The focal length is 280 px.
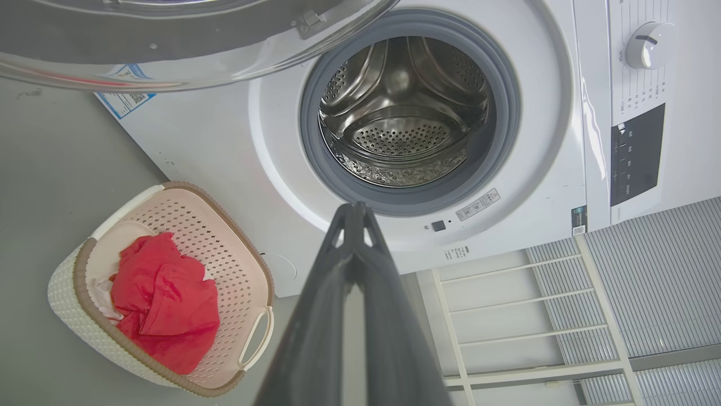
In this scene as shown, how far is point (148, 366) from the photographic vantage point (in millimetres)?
328

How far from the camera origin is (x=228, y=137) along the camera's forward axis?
1.567 feet

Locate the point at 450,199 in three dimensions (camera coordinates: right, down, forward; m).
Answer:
(0.171, 0.007, 0.516)

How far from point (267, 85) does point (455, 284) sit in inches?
71.18

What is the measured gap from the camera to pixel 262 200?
549 millimetres

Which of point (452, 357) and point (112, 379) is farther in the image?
point (452, 357)

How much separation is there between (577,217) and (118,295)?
750 millimetres

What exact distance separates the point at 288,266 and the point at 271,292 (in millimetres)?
111

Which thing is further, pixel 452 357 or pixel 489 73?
pixel 452 357

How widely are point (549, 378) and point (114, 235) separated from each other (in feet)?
6.67

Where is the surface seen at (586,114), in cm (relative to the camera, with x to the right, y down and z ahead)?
(32.8, -11.8, 38.7)

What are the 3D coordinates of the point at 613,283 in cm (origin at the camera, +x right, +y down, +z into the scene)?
(142.1, 48.9, 148.6)

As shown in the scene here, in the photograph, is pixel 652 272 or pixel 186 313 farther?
pixel 652 272

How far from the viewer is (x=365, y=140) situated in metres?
0.51

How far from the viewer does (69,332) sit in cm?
37.1

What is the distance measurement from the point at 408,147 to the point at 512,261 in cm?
155.3

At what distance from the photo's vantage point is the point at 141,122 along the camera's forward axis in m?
0.48

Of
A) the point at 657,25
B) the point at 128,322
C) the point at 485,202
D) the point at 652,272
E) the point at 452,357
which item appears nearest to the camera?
the point at 657,25

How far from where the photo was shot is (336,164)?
52.5 cm

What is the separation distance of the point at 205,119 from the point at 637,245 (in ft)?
6.86

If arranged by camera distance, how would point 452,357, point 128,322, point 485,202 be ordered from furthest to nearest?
point 452,357 > point 485,202 > point 128,322

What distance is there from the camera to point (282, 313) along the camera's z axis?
763 millimetres

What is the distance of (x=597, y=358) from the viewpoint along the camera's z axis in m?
1.39
